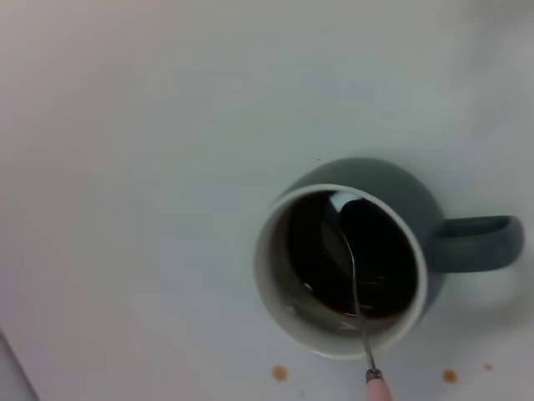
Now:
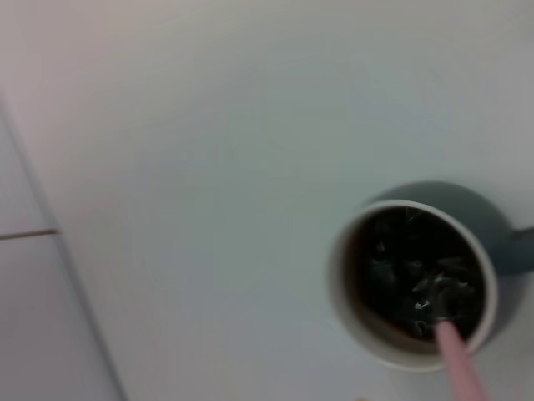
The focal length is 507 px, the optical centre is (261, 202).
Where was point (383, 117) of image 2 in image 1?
[261, 76]
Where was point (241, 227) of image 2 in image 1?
[123, 204]
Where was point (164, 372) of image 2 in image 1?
[56, 367]
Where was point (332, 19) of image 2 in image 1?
out of view
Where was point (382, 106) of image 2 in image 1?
[259, 65]
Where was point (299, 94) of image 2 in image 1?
[171, 55]
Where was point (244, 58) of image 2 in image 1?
[106, 15]
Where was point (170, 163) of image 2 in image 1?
[34, 139]
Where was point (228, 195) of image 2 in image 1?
[104, 170]
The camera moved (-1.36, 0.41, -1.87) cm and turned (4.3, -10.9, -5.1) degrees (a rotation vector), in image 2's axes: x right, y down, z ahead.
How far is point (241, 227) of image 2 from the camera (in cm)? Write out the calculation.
Same point in image 1: (123, 204)
Lens distortion: small
Corrected for the turn = (123, 204) rotated by (-4.3, 10.9, 5.1) degrees = (221, 234)
Parallax in x = 221 - 241 = -20 px
Pixels from centre = 221 - 261 = -40 px
Depth = (focal length × move right - pixels from centre × move ahead) / parallax = (507 × (-1.36) - (-40) × (-1.87)) / (-20) = (-689.52 - 74.8) / (-20) = -764.32 / (-20) = 38.2 cm
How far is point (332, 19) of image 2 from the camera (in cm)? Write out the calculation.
Same point in image 1: out of view, so can't triangulate
Estimated depth ≈ 34.0 cm
